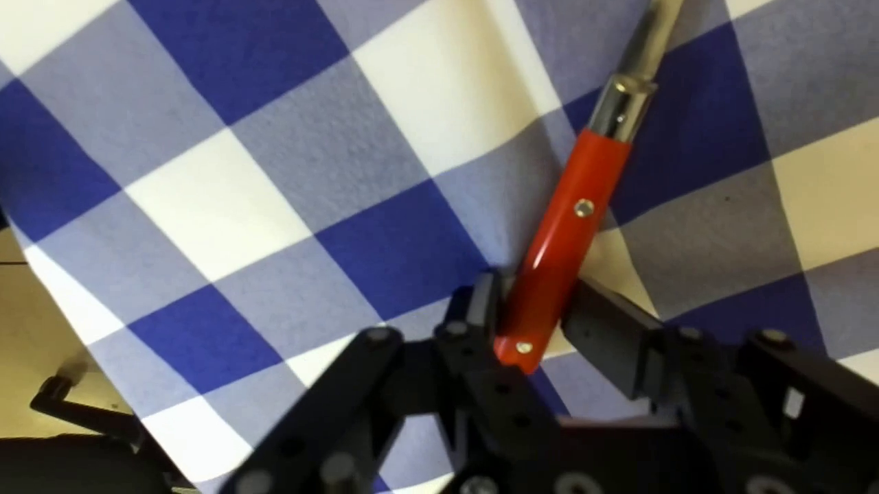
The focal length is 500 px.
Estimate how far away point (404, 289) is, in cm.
17.5
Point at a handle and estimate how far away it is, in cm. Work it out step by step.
Position in the image: (578, 203)
Endpoints: (533, 239), (582, 260)
Apparent span = sqrt((582 - 533)**2 + (260 - 239)**2) = 53 px
Actual span ~ 1.6 cm
Depth = focal length * actual span / apparent span = 500 * 1.6 / 53 = 15.1 cm
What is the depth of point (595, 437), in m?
0.089
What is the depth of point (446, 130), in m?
0.147
